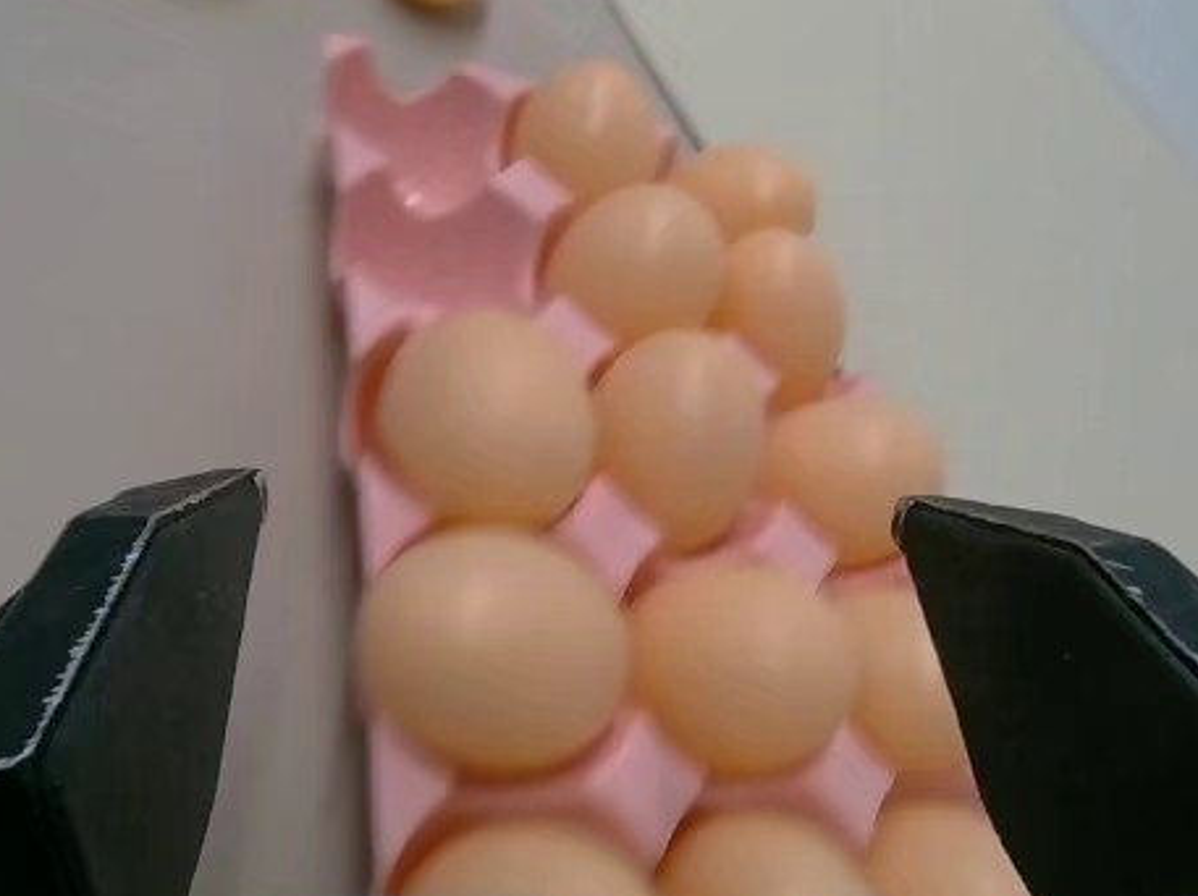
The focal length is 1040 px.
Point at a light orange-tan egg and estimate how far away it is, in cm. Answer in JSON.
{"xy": [743, 651], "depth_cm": 18.4}
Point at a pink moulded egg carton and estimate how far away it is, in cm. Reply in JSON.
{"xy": [439, 224], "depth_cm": 24.6}
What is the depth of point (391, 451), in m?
0.189
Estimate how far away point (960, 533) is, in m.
0.091
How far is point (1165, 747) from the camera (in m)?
0.065
